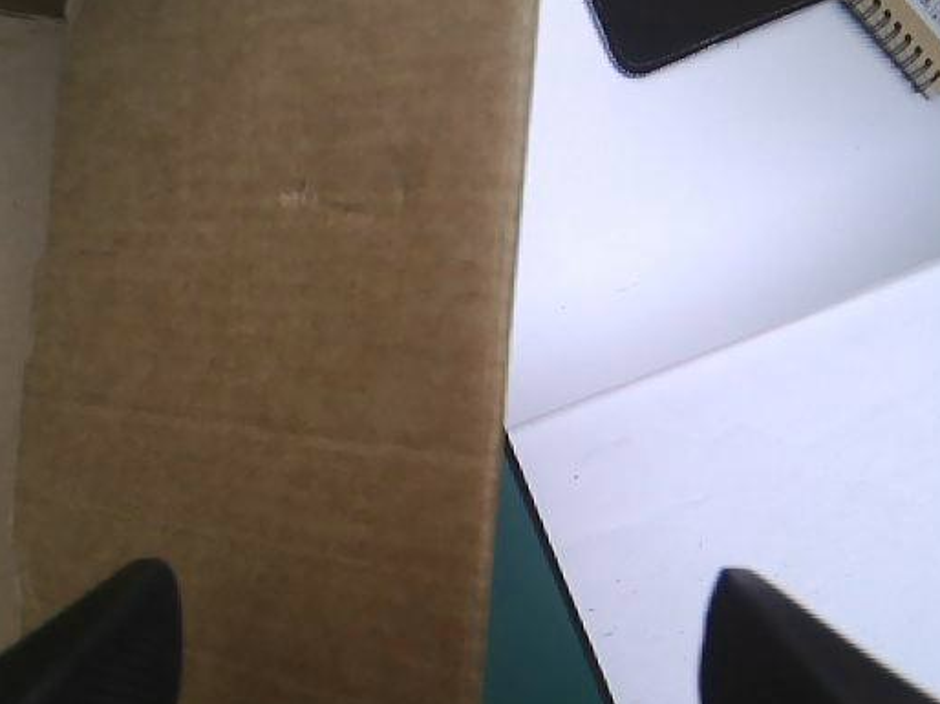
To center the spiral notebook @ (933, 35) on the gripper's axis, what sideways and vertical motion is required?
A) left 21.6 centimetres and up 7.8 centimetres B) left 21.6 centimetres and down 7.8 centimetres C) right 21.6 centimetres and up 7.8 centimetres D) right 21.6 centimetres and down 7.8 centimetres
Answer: C
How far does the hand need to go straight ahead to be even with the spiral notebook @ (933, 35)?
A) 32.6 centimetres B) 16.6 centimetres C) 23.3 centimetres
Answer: A
